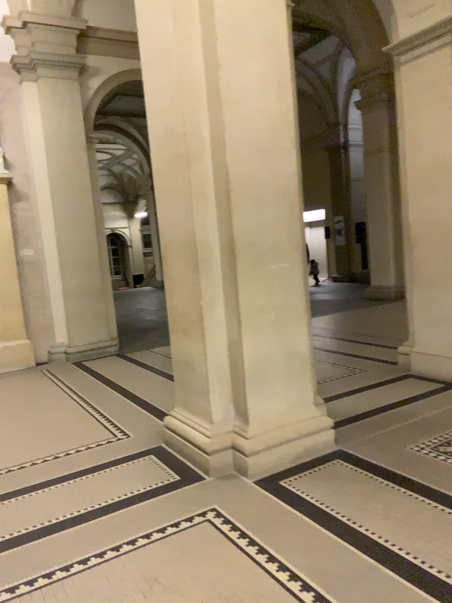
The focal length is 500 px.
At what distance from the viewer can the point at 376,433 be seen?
3504 mm

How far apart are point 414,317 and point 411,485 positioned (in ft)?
8.17

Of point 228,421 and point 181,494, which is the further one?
point 228,421

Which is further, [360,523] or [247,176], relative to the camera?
[247,176]

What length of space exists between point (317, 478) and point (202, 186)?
6.23 feet

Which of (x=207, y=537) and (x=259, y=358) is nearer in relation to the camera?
(x=207, y=537)

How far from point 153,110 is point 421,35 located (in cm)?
273

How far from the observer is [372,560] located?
216cm

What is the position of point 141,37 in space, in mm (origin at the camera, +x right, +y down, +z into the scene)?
(-533, -1638, 3174)

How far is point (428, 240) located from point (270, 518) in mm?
3182

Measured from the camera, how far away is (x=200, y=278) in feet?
10.3

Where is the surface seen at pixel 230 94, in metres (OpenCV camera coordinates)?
(0.03, -1.20, 2.99)

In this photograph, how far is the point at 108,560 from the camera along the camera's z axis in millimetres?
2336

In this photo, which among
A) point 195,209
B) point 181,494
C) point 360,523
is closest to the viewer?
point 360,523

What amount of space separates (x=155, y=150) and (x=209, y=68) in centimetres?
62

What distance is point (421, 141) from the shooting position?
15.1 ft

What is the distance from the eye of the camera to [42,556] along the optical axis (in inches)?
94.4

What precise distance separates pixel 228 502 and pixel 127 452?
1073 mm

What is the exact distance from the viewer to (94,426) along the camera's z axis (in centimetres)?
417

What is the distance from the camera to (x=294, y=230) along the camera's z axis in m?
3.29

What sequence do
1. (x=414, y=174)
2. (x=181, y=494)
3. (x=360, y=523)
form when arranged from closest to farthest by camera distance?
(x=360, y=523), (x=181, y=494), (x=414, y=174)

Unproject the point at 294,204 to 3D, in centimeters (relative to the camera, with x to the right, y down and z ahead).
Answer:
(46, -59, 328)

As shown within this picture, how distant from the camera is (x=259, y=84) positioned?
3.07 metres
